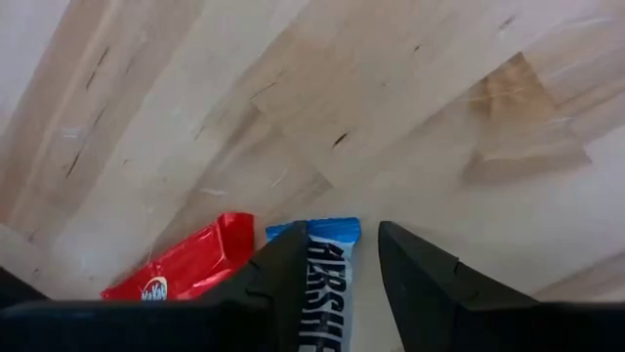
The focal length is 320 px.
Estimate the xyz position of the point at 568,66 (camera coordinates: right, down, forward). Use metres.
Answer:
(0.059, -0.026, 0.073)

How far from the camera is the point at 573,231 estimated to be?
0.304 ft

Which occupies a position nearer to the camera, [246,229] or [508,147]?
[508,147]

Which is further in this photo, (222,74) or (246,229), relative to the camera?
(246,229)

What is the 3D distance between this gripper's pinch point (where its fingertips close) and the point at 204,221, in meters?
0.050

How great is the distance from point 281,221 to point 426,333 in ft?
0.184

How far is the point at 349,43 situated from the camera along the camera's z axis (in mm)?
78

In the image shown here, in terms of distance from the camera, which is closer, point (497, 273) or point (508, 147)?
point (508, 147)

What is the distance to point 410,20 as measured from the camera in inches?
2.88

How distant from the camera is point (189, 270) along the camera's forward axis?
10.8 cm

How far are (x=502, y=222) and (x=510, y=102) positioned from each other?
0.122ft

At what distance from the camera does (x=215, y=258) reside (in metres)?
0.104

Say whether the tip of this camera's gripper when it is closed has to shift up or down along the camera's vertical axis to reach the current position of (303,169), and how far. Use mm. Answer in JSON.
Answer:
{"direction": "up", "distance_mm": 22}

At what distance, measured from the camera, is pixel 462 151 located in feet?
0.283

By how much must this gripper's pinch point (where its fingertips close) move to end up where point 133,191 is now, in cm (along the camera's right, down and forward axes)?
(-7.5, -1.5, 0.2)

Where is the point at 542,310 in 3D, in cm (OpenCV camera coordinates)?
(2.9, 1.7, 4.0)

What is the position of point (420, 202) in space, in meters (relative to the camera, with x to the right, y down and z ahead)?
(0.032, 0.007, 0.096)

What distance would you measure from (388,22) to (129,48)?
0.070m

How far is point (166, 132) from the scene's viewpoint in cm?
9.8

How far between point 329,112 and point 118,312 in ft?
0.220

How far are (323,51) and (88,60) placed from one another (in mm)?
69

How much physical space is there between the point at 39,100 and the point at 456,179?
131mm

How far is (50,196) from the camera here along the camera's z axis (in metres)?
0.120

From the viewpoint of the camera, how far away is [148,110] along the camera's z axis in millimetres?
95

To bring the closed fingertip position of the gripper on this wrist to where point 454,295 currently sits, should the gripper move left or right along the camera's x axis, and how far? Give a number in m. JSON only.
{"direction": "right", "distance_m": 0.017}
